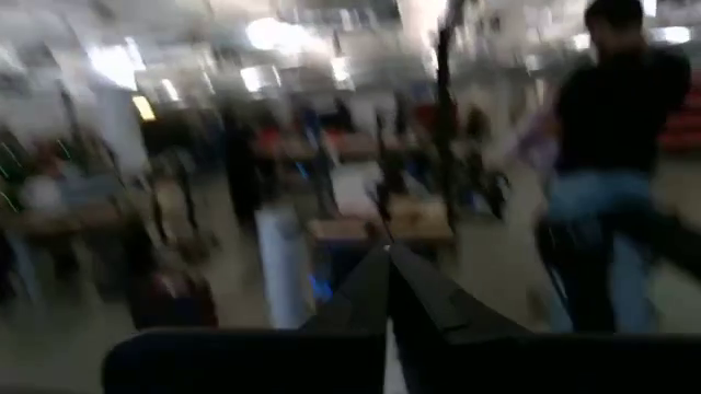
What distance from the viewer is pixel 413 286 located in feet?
0.253

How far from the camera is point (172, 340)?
3.5cm

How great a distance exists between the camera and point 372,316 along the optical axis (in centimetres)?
6.3

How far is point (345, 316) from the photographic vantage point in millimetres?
63

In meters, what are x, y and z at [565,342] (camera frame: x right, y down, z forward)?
(0.021, 0.014, 0.034)

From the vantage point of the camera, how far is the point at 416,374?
0.247 ft

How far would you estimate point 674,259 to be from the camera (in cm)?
40.1

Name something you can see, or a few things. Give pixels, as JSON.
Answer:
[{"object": "person", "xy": [613, 164]}]

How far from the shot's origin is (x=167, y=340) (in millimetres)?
35

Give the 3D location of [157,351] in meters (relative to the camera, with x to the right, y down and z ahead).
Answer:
(-0.019, 0.015, 0.035)

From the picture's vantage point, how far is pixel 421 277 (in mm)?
80
